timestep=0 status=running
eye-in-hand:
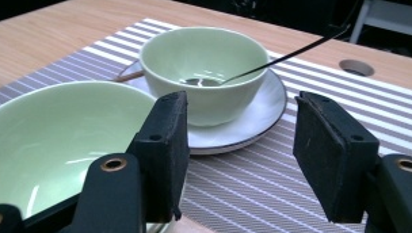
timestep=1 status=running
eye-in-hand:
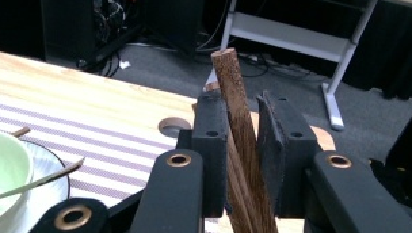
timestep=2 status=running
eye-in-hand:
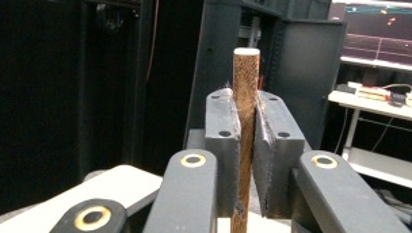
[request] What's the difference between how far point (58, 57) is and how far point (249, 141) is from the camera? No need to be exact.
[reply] 1087 millimeters
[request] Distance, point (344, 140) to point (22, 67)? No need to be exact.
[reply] 1825 millimeters
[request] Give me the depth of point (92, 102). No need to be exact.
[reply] 1398 millimeters
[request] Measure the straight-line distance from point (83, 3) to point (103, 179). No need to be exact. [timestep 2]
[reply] 845 millimeters
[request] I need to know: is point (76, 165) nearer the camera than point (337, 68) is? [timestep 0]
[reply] Yes
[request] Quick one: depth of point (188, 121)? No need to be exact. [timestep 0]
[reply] 274 millimeters
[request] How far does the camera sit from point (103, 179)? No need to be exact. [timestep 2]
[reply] 699 millimeters
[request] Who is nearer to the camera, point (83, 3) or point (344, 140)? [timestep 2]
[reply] Point (83, 3)
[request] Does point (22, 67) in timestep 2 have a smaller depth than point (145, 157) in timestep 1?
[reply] No
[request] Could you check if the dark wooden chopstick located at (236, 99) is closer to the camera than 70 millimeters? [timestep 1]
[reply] No
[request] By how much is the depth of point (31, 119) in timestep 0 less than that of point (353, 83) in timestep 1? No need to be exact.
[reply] 1836 millimeters
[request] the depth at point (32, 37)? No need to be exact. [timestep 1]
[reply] 1414 millimeters
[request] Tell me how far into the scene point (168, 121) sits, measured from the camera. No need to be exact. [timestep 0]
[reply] 84 millimeters
